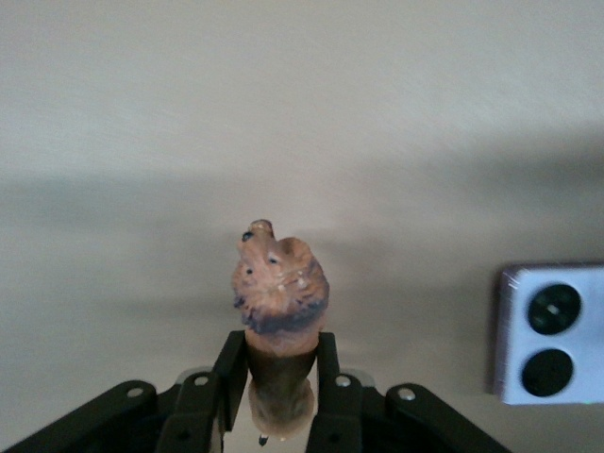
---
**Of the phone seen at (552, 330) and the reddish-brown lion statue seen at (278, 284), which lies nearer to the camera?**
the reddish-brown lion statue

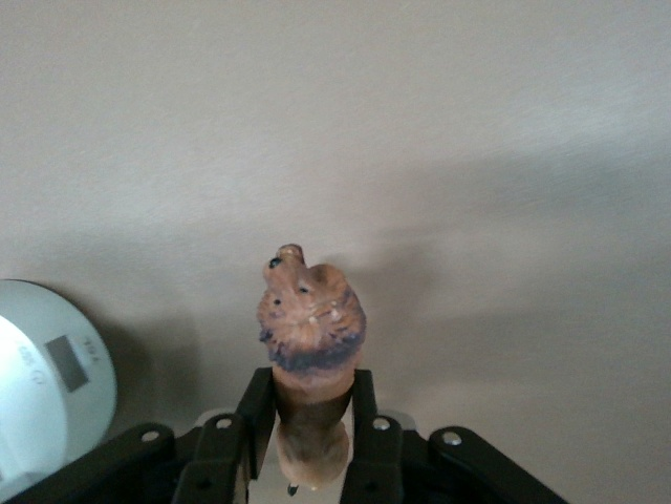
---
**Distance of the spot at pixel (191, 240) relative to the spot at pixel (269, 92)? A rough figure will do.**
9 cm

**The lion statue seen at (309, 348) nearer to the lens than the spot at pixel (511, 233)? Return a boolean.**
true

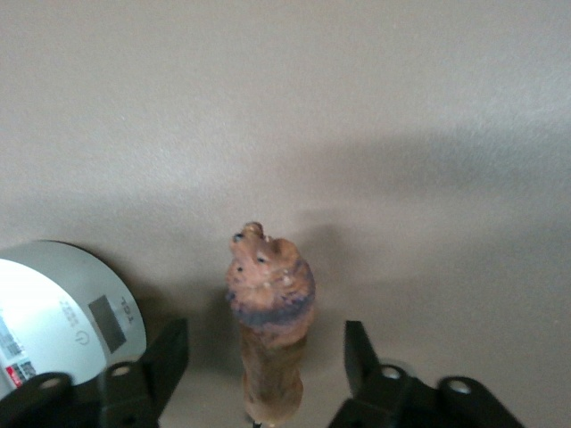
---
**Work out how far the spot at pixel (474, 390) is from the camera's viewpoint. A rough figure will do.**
10 cm

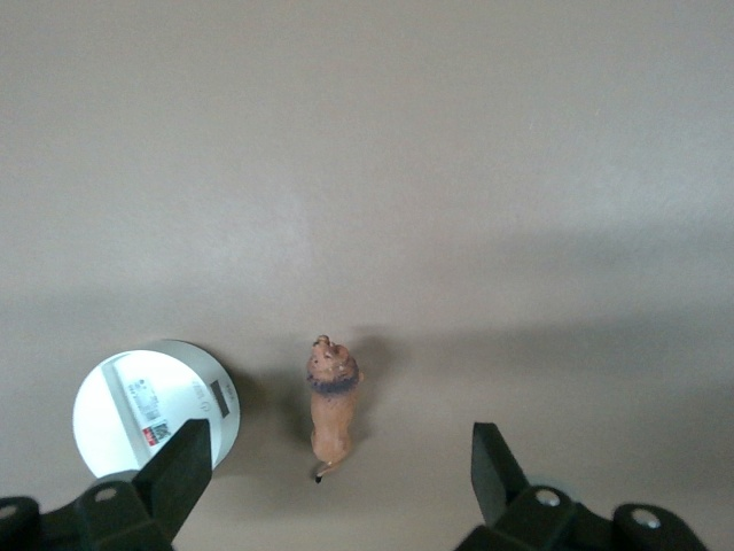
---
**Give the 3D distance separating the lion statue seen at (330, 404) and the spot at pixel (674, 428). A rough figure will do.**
26 cm

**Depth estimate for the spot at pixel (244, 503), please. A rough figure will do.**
37 cm

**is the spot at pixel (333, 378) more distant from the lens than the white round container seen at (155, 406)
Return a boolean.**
false

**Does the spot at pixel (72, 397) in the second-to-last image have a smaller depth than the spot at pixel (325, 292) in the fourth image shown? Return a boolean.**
true

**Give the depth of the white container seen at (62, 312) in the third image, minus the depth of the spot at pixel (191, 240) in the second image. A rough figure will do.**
-5 cm

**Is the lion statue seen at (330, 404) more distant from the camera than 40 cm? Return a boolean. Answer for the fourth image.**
false

